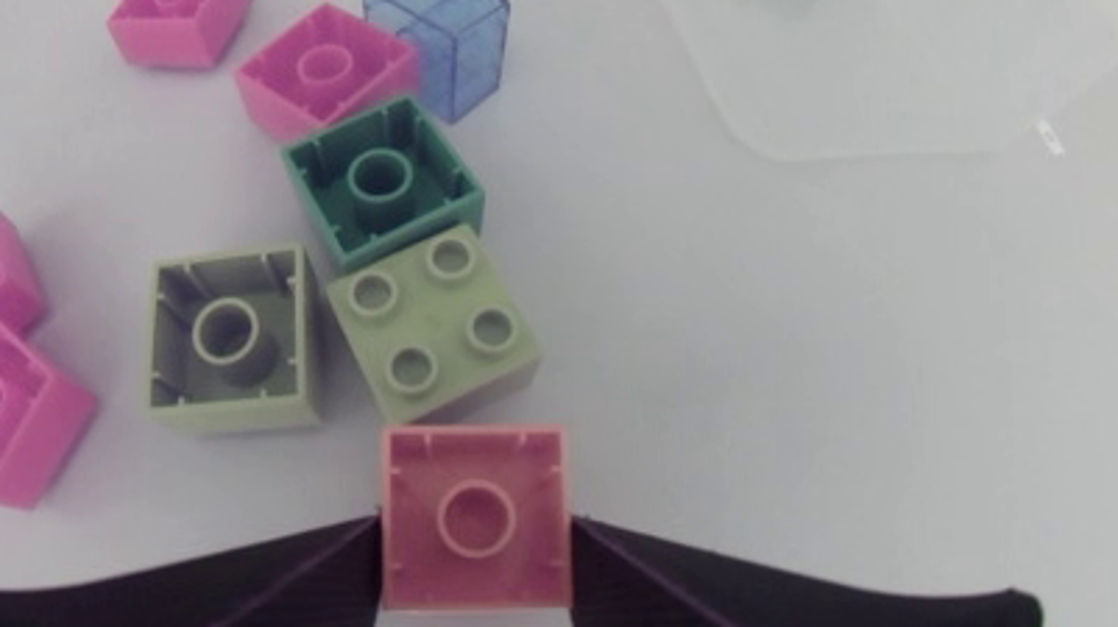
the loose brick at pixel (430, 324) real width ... 3.0 cm
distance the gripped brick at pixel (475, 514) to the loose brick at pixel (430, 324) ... 4.4 cm
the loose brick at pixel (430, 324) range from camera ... 11.6 cm
